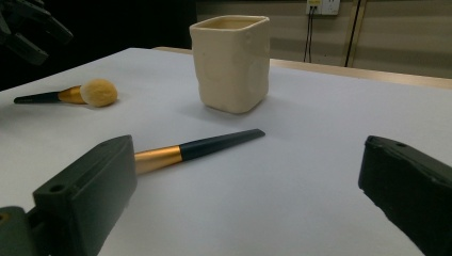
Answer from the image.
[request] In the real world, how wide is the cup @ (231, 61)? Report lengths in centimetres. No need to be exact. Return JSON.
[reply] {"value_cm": 10}
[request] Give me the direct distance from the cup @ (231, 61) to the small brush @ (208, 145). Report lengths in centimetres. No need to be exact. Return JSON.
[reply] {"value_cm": 10}
